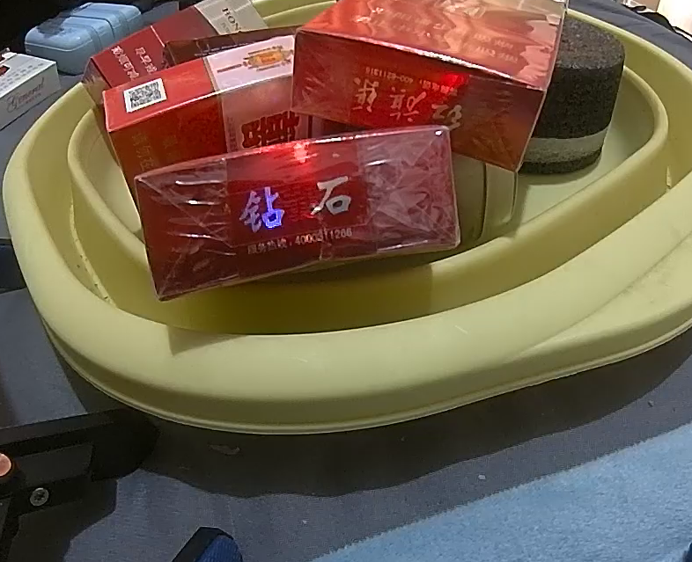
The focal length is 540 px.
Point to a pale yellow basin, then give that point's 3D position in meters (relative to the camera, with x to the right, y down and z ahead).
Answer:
[633, 325], at (0.061, 0.008, 0.105)

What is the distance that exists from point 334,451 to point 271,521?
0.022 m

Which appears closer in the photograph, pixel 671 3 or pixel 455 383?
pixel 455 383

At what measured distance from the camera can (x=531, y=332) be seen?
4.03 inches

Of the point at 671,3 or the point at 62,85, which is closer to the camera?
the point at 62,85

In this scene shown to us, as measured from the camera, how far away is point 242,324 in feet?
0.411

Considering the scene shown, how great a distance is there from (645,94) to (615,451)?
0.494 feet

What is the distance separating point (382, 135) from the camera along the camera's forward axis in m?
0.099

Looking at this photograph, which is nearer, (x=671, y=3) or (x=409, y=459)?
(x=409, y=459)

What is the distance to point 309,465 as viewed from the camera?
122 mm

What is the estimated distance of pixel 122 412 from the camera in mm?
126

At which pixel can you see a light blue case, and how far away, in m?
(83, 26), 0.338 m

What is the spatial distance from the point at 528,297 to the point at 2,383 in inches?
6.27

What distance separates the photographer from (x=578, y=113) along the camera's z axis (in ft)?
0.554

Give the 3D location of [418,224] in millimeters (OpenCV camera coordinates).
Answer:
(13, -11, 100)

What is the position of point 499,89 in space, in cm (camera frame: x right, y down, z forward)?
(3.1, -4.3, 11.0)

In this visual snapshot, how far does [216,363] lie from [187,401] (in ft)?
0.035

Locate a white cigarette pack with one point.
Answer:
(3, 88)

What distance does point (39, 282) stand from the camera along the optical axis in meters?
0.125

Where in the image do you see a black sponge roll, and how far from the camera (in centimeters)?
(580, 97), 16.5 centimeters

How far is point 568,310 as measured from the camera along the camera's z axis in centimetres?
10.4
